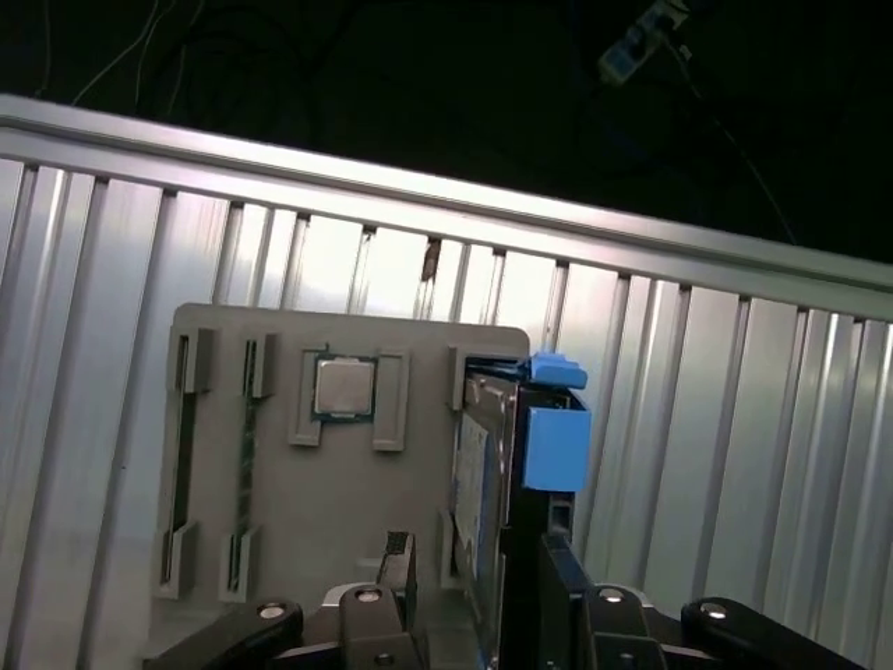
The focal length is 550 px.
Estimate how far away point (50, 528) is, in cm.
31.9
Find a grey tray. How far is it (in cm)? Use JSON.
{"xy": [364, 518], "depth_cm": 32.1}
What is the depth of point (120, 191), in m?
0.324
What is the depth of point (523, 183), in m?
1.195
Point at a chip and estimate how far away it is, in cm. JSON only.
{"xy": [343, 387], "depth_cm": 31.3}
